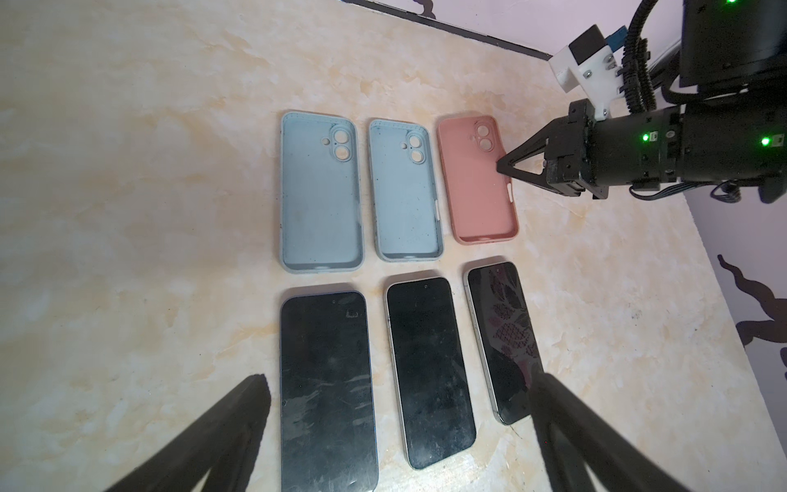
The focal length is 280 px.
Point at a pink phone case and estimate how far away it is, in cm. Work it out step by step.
Position in the image: (482, 207)
Edges: (467, 117), (487, 242)
Span in the image = √((487 − 467)² + (242 − 117)²) = 127 px
Real span ≈ 15.9 cm
Depth = focal length × real span / span in the image = 280 × 15.9 / 127 = 35.1 cm
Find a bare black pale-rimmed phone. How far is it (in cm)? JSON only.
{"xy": [498, 308], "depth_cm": 30.0}
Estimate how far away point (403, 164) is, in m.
0.31
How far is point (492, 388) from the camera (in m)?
0.27
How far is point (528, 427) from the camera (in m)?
0.28
